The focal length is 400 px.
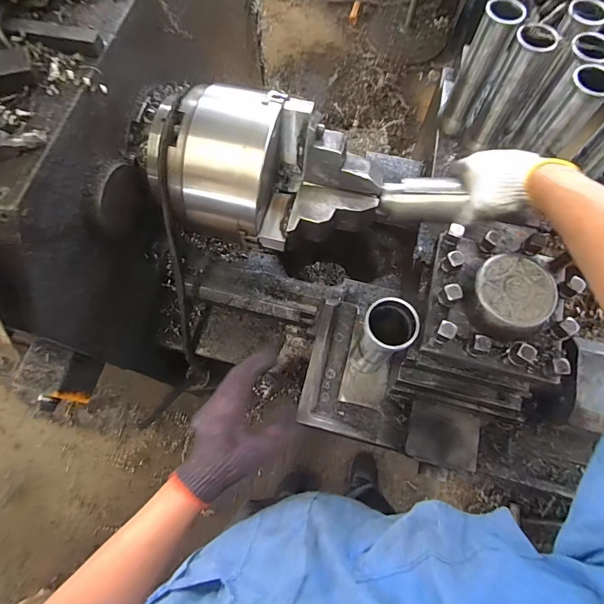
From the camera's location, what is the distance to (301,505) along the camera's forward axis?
418 millimetres

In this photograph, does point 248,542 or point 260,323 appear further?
point 260,323

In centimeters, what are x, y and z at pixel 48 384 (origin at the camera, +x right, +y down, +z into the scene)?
(-33.3, 10.9, 52.1)

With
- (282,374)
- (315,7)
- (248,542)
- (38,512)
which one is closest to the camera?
(248,542)

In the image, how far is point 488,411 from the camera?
0.548m

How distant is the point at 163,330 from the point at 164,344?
2.8cm

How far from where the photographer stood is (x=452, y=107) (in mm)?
643

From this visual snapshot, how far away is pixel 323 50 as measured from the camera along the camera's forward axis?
1978 millimetres

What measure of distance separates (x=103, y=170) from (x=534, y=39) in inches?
21.88

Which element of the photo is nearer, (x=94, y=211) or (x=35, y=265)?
(x=35, y=265)

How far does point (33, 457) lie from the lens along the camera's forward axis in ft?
4.352

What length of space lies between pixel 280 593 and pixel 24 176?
417 millimetres

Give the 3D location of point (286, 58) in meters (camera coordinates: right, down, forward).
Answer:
(-0.079, -1.202, 1.962)

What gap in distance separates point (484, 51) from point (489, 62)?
0.017 meters

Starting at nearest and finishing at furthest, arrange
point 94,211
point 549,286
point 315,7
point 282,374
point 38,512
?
point 549,286 < point 94,211 < point 282,374 < point 38,512 < point 315,7

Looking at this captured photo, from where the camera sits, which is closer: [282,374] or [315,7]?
[282,374]

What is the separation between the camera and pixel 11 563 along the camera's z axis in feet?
4.000

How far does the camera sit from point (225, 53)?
72.6 centimetres

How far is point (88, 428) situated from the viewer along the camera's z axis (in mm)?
1374

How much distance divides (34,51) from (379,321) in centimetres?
47.9

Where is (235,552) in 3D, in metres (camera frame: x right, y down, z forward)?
(-0.057, 0.215, 0.341)

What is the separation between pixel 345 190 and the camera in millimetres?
521

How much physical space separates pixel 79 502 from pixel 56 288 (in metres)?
1.185
